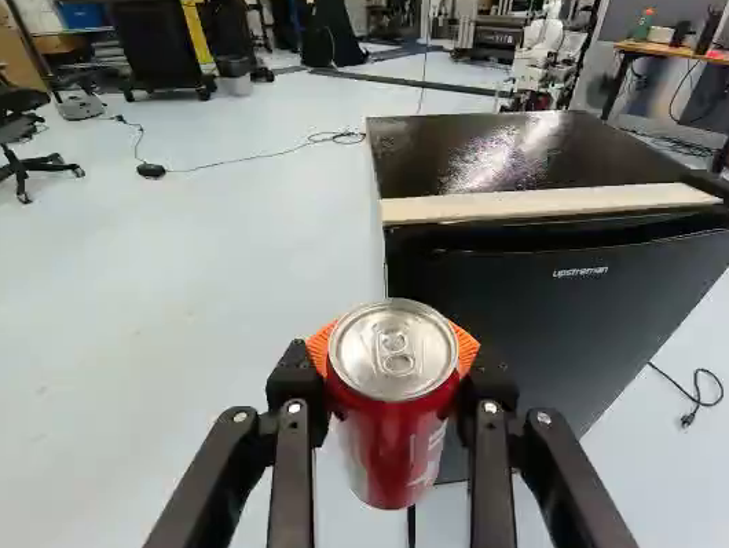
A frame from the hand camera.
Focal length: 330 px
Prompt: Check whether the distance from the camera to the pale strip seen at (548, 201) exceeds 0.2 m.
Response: yes

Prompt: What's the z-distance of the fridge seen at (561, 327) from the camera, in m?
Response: 0.45

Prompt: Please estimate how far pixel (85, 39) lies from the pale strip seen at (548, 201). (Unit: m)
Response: 6.47

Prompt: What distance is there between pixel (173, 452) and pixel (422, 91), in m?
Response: 4.35

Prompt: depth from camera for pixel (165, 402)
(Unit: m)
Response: 1.09

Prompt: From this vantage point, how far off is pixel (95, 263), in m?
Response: 1.67

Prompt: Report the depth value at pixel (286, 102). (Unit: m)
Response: 3.79

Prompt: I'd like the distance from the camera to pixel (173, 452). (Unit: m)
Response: 0.97

